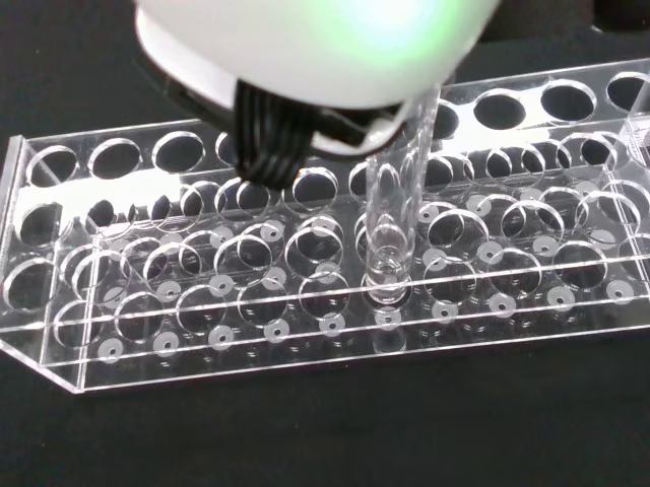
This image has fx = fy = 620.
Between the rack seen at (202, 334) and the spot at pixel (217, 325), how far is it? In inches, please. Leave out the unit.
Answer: 0.3
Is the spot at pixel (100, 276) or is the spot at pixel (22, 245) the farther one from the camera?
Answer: spot at pixel (100, 276)
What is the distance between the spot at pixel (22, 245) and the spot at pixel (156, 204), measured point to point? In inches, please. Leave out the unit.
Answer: 2.8
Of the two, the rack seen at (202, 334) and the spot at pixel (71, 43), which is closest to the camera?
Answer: rack seen at (202, 334)
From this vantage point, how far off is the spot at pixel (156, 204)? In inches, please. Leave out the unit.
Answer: 11.2
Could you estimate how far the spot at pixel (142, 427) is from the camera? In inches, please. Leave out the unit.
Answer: 10.0
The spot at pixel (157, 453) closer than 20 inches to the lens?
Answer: Yep.
